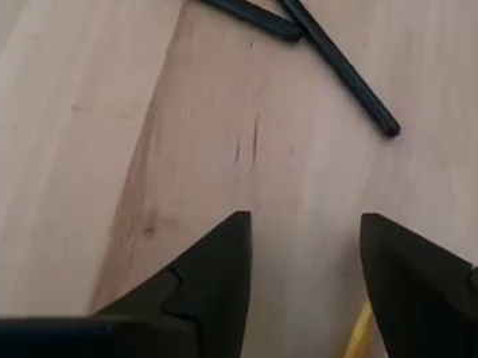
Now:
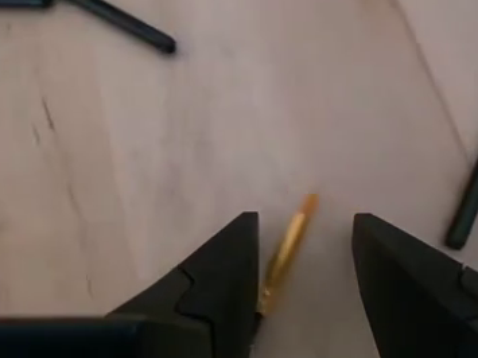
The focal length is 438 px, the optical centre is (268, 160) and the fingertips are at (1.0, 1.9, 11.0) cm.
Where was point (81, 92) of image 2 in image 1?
[292, 132]
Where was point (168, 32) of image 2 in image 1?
[396, 118]
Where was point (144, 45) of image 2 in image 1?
[367, 115]
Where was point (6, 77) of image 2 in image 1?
[230, 86]
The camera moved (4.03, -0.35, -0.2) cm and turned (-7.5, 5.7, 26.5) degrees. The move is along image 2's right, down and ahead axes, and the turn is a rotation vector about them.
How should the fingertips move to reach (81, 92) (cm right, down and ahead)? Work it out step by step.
In image 1: (292, 132)
Lens distortion: small
Corrected for the turn = (292, 132) rotated by (7.5, -5.7, -26.5) degrees = (221, 78)
Disparity in x = 221 - 81 = 140 px
Pixels from centre = 221 - 268 = -47 px
Depth = (focal length * move right - pixels from centre * move ahead) / disparity = (438 * 4.03 - (-47) * (-0.2)) / 140 = (1765.14 - 9.4) / 140 = 1755.74 / 140 = 12.5 cm
Right of the camera = (x - centre x) * depth / focal length = (81 - 268) * 12.5 / 438 = -5.3 cm
Down from the camera = (y - centre y) * depth / focal length = (92 - 160) * 12.5 / 438 = -1.9 cm
Offset = (right, down, depth) - fingertips = (-5.3, -1.9, 12.5) - (1.0, 1.9, 11.0) = (-6.3, -3.8, 1.5) cm
Would the fingertips close on that exact spot? no
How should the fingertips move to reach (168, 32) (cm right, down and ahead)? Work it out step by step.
In image 1: (396, 118)
Lens distortion: small
Corrected for the turn = (396, 118) rotated by (7.5, -5.7, -26.5) degrees = (309, 19)
Disparity in x = 309 - 168 = 141 px
Pixels from centre = 309 - 268 = 41 px
Depth = (focal length * move right - pixels from centre * move ahead) / disparity = (438 * 4.03 - 41 * (-0.2)) / 141 = (1765.14 - (-8.2)) / 141 = 1773.34 / 141 = 12.6 cm
Right of the camera = (x - centre x) * depth / focal length = (168 - 268) * 12.6 / 438 = -2.9 cm
Down from the camera = (y - centre y) * depth / focal length = (32 - 160) * 12.6 / 438 = -3.7 cm
Offset = (right, down, depth) - fingertips = (-2.9, -3.7, 12.6) - (1.0, 1.9, 11.0) = (-3.9, -5.6, 1.6) cm
Would the fingertips close on that exact spot? no
